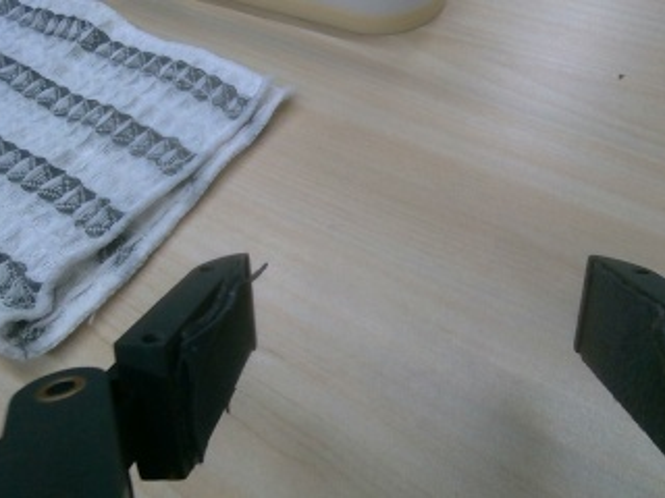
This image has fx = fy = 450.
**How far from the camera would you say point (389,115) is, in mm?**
184 millimetres

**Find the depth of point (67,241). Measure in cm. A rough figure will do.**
16 centimetres

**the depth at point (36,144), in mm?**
198 millimetres

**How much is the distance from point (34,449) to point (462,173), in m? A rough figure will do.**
0.15 metres

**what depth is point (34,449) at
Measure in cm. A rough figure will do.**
5 centimetres

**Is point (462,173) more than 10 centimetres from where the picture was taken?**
yep

